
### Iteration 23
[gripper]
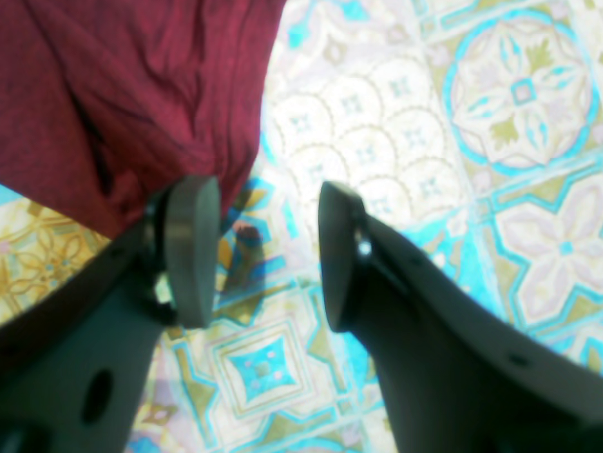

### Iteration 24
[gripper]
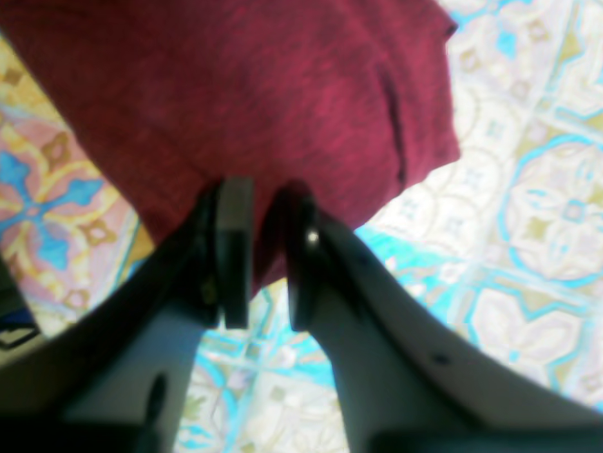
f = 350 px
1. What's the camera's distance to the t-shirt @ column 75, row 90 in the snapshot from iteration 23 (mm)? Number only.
165
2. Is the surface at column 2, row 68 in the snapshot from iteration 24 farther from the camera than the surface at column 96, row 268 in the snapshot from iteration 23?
Yes.
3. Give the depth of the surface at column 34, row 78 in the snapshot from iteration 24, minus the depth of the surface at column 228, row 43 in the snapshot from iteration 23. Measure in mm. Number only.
-33
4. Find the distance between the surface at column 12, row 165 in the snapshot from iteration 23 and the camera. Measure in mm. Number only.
162
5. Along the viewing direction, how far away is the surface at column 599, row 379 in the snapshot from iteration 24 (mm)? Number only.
232
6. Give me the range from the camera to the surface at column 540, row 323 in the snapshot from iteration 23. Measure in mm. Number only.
212
